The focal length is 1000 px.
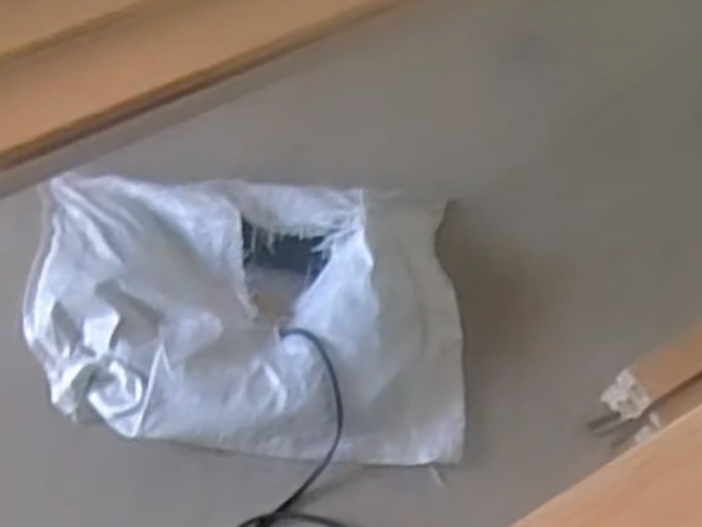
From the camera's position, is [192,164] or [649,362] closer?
[649,362]

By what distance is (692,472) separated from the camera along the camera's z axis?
33.1 cm

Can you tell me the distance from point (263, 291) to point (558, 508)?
3.760ft

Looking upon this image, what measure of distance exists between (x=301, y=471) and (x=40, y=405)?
1.190ft

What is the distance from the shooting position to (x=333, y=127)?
1.636 meters

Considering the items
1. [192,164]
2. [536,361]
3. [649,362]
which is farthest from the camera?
[192,164]

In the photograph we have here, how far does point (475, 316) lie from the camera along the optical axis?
1.452 m

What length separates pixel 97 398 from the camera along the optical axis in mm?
1358

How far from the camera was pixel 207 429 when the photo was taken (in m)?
1.339

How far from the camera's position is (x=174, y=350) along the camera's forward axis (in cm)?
134.1

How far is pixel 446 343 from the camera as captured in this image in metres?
1.428

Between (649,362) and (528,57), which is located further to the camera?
(528,57)

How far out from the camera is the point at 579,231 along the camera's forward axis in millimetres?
1648

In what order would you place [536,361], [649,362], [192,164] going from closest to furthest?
[649,362] → [536,361] → [192,164]

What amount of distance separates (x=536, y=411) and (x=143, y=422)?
545 millimetres

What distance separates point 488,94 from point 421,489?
663 millimetres

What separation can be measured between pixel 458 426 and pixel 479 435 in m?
0.033

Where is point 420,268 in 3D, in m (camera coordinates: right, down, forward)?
(0.102, 0.008, 1.465)

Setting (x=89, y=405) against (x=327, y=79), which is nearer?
(x=89, y=405)

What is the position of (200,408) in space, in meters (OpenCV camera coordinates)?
(-0.200, 0.192, 1.332)

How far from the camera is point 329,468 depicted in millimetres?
1337

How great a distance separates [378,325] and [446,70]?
483mm

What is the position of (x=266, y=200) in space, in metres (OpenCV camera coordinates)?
(-0.123, -0.093, 1.473)
